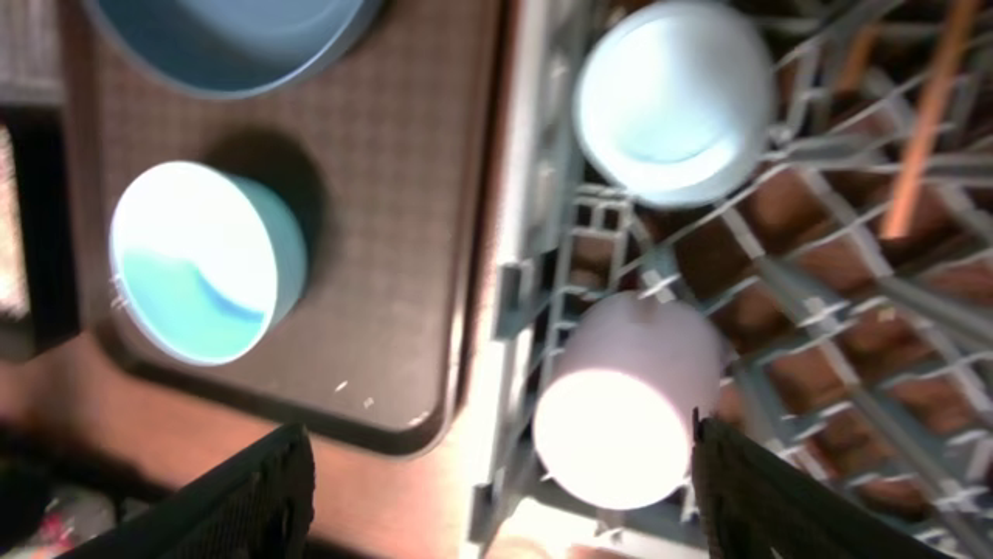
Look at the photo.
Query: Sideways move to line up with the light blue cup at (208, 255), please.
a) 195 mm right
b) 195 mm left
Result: b) 195 mm left
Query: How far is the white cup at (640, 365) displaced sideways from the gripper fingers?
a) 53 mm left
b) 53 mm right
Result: b) 53 mm right
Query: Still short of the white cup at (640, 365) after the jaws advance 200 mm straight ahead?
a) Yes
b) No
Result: b) No
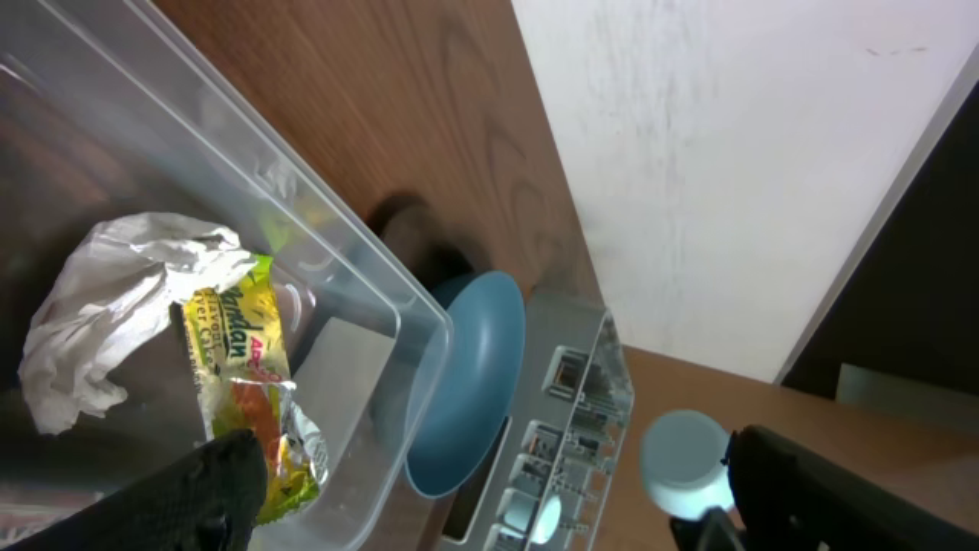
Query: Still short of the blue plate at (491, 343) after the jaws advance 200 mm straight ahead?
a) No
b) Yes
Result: b) Yes
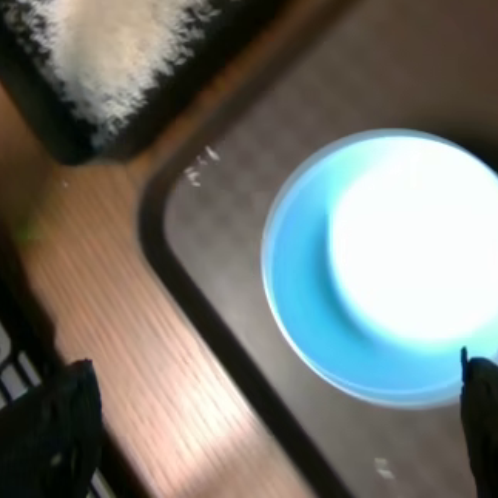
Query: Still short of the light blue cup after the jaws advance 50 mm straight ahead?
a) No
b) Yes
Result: b) Yes
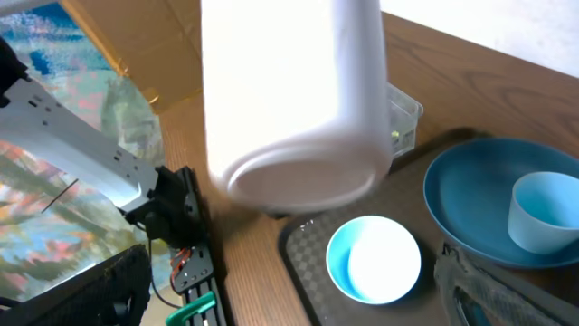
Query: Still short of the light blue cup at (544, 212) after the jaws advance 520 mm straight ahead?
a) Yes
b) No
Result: b) No
